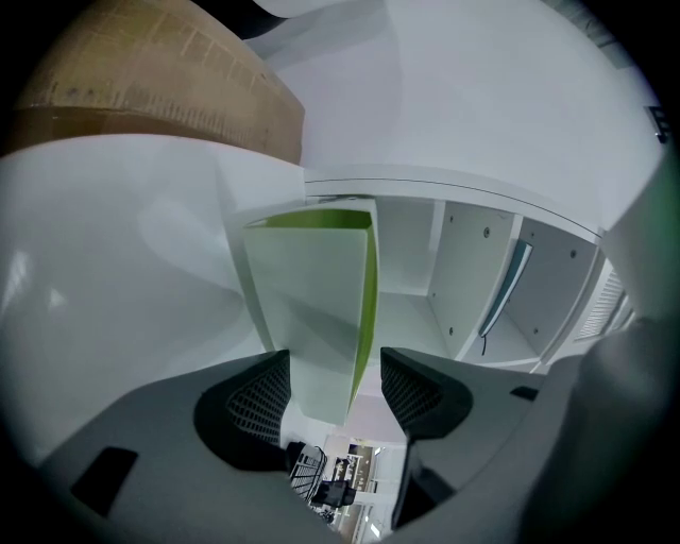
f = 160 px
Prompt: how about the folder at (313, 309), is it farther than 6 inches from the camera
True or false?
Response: false

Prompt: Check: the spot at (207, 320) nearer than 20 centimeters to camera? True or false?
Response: true

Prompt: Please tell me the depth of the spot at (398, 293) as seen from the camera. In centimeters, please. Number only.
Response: 43.9

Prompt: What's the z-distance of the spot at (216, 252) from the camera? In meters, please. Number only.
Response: 0.080

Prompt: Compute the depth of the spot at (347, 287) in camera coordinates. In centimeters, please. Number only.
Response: 6.5

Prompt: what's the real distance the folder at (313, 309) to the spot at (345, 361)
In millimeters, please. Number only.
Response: 39

